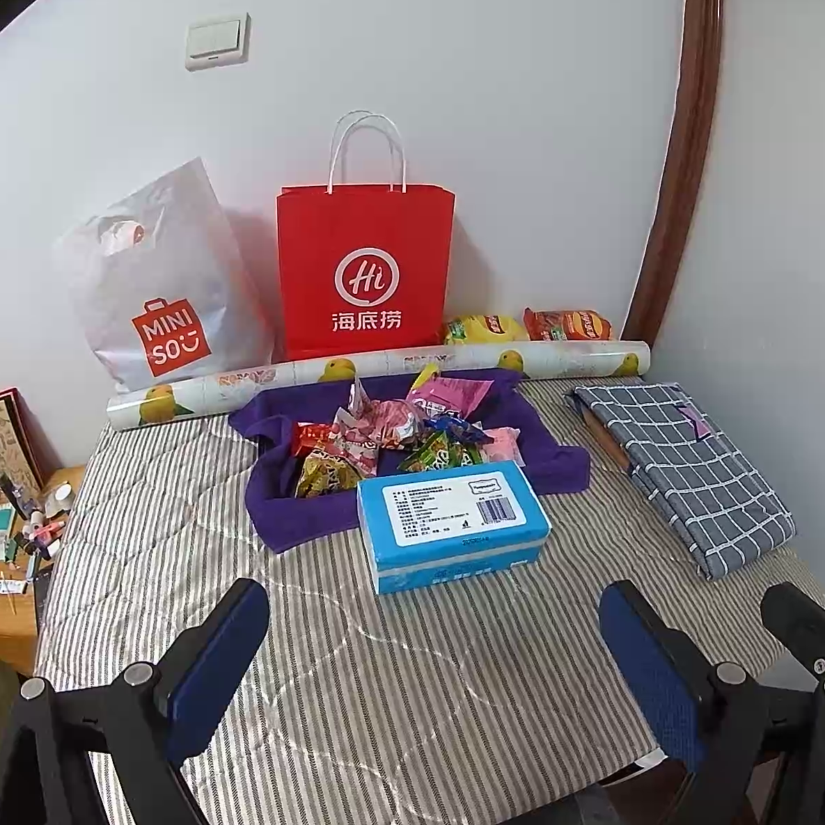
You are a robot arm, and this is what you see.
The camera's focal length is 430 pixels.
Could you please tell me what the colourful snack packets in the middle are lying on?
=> The colourful snack packets are lying on a purple cloth.
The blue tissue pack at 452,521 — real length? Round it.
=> 16 cm
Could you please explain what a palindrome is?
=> A palindrome is a word or phrase that reads the same forwards and backwards, such as "level".
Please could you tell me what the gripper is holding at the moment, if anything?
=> The gripper isn't holding anything; its jaws are open and empty.
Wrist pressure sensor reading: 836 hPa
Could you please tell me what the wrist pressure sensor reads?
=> 836 hPa.
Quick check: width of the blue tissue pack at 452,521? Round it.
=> 10 cm
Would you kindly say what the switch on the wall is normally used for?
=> Turning lights on and off.
